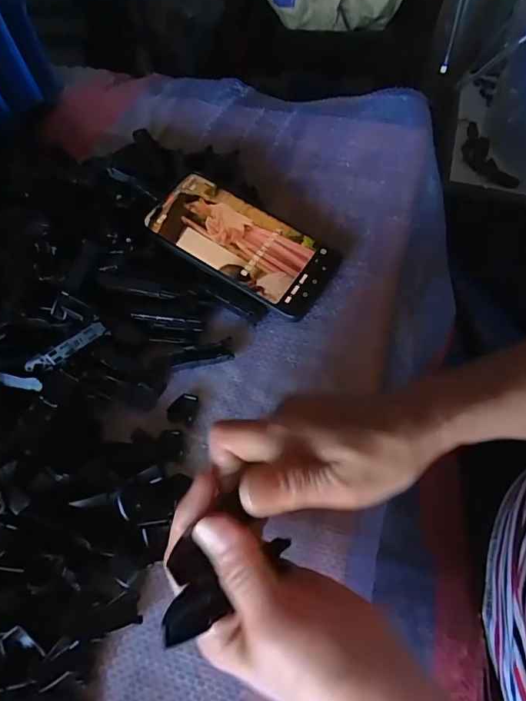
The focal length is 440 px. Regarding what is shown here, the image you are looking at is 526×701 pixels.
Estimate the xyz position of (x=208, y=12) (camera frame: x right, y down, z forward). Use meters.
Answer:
(-0.128, -0.795, 1.025)

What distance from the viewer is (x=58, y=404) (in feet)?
1.043

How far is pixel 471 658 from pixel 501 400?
0.200 metres

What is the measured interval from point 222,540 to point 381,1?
120.9 cm

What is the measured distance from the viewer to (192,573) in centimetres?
19.8

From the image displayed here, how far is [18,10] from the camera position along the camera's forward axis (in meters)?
0.478

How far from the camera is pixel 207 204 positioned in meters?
0.387

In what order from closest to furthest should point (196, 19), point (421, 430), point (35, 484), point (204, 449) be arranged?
point (421, 430), point (35, 484), point (204, 449), point (196, 19)

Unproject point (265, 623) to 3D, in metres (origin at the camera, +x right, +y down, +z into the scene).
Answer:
(0.001, 0.110, 0.182)

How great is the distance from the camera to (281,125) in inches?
19.37

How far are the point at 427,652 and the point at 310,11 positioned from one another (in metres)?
1.109

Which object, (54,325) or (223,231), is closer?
(54,325)

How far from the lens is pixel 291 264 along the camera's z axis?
0.368m

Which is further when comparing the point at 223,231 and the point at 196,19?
the point at 196,19

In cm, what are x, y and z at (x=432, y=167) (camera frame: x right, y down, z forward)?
(17.6, -18.9, 44.2)

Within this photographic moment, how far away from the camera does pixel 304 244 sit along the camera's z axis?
0.377m

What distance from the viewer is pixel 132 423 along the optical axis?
0.331m

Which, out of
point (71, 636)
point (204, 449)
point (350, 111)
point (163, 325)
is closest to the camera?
point (71, 636)

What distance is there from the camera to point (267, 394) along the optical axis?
0.329 metres

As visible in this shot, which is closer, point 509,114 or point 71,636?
point 71,636

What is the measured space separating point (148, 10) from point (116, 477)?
98.3 centimetres

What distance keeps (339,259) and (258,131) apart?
0.208 m

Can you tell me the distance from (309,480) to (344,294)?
0.665ft
